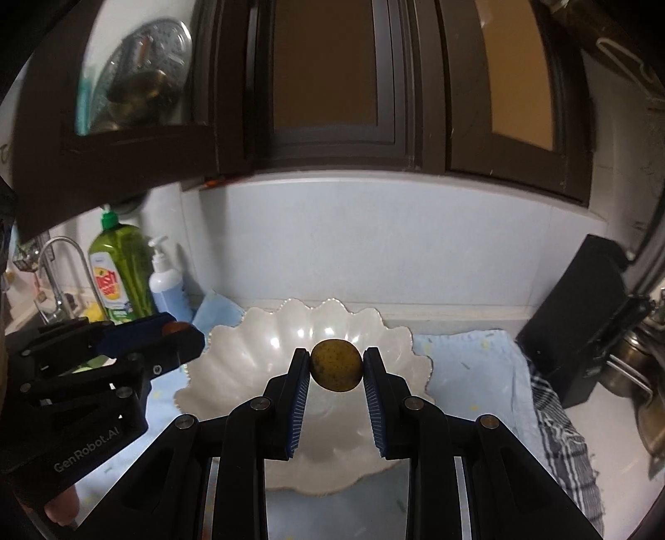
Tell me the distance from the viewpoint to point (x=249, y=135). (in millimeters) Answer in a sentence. It's 361mm away.
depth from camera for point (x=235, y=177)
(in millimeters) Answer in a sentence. It's 353mm away.
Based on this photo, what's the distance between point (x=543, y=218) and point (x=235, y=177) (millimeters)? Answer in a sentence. My estimate is 491mm.
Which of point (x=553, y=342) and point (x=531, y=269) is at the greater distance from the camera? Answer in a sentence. That's point (x=531, y=269).
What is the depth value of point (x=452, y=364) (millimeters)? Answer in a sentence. It's 330mm away.
